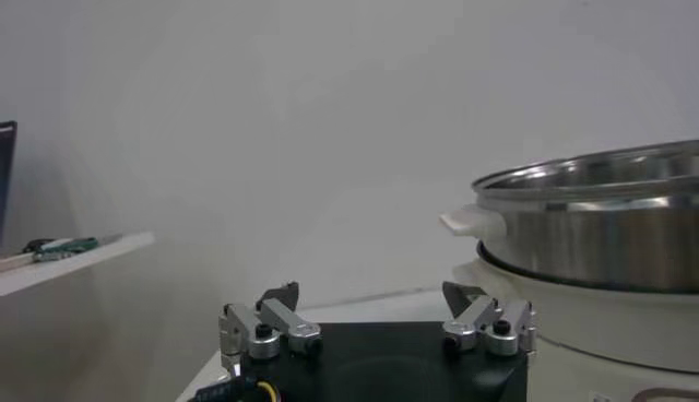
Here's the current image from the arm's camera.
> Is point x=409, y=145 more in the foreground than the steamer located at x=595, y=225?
No
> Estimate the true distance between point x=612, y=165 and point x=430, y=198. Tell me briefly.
Close to 0.291 m.
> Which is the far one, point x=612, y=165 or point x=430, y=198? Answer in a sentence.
Point x=430, y=198 is more distant.
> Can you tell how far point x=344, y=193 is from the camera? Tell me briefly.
Approximately 0.677 m.
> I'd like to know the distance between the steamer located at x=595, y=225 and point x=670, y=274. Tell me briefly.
Roughly 0.048 m.
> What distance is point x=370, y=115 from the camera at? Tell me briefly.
Roughly 0.653 m from the viewpoint.
